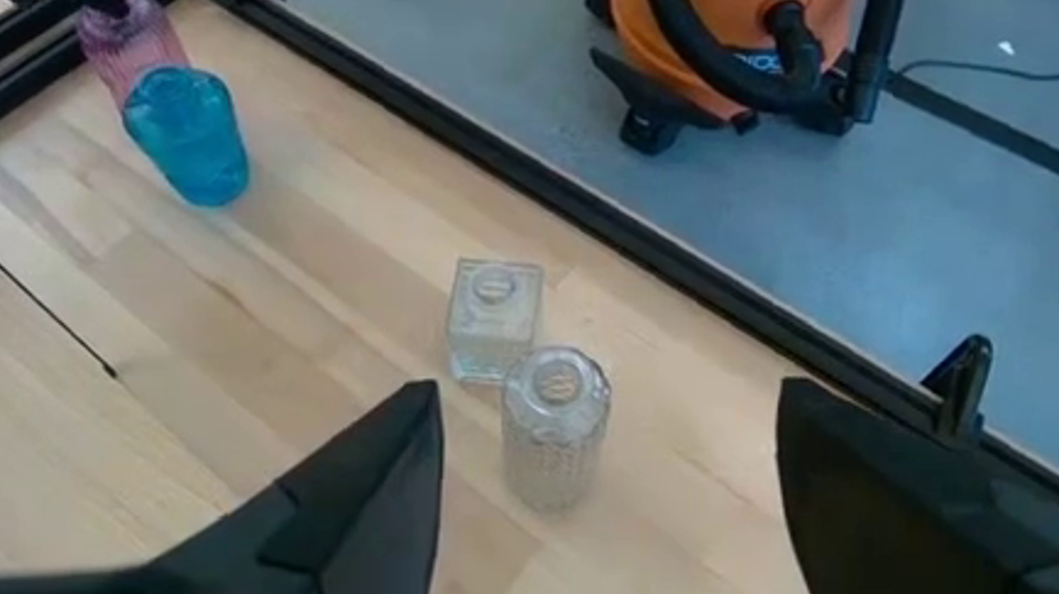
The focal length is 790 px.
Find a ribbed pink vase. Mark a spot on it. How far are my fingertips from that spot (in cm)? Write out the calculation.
Where the fingertips would meet: at (615, 422), depth ~ 10.9 cm
Ribbed pink vase: at (130, 45), depth ~ 52.9 cm
Forward = object depth - fingertip depth = 52.9 - 10.9 = 42.0 cm
Right of the fingertips ~ -28.4 cm
Down from the fingertips ~ -18.1 cm
Distance = sqrt(forward**2 + right**2 + down**2) = sqrt(42.0**2 + (-28.4)**2 + (-18.1)**2) = 53.8 cm
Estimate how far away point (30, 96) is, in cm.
62.4
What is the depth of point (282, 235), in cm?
56.6
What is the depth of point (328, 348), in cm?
52.3
